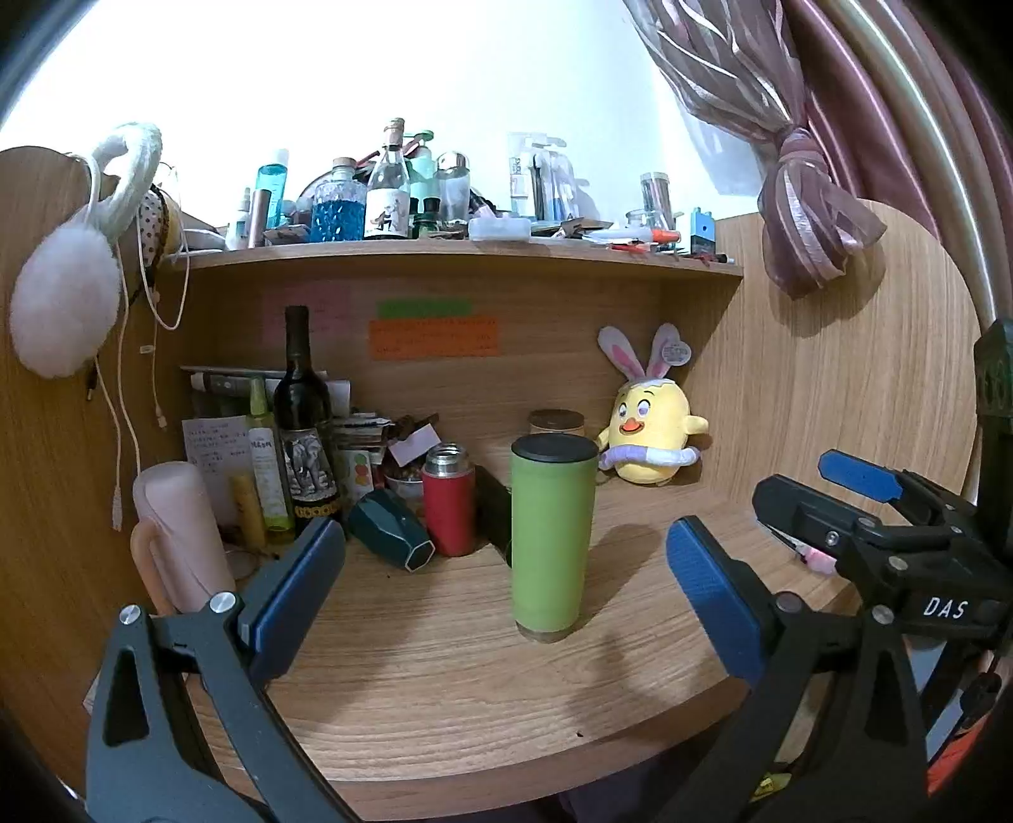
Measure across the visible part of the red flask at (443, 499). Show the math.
Physical span ≈ 5.7 cm
Opposite edges: (424, 500), (474, 499)
Span in the image = √((474 − 424)² + (500 − 499)²) = 50 px
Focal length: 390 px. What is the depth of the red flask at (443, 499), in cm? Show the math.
Depth = focal length × physical span ÷ span in the image = 390 × 5.7 ÷ 50 = 44.5 cm
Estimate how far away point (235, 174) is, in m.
0.44
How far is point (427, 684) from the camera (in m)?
0.25
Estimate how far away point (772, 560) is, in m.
0.38
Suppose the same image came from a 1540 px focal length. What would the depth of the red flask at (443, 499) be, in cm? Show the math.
Depth = focal length × physical span ÷ span in the image = 1540 × 5.7 ÷ 50 = 175.6 cm
